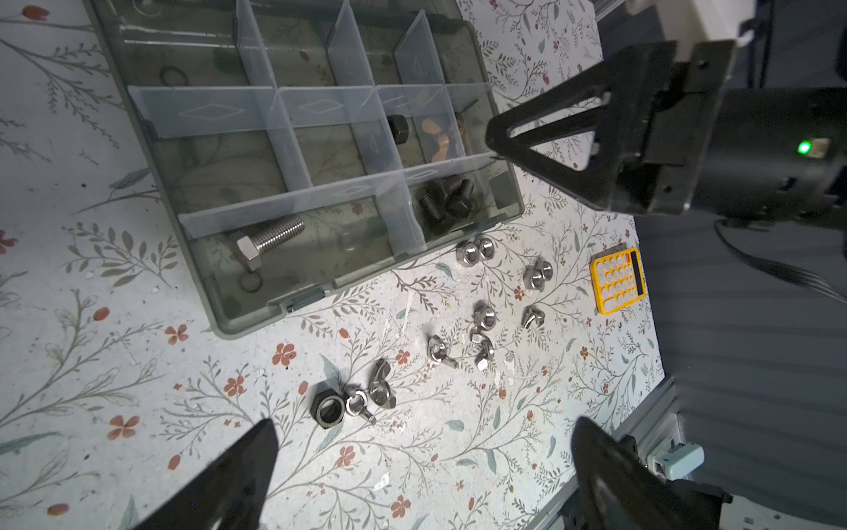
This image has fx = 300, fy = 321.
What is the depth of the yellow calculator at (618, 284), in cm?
47.8
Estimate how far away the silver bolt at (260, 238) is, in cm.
20.6
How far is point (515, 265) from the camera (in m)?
0.39
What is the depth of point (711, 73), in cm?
12.6
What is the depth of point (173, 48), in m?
0.21
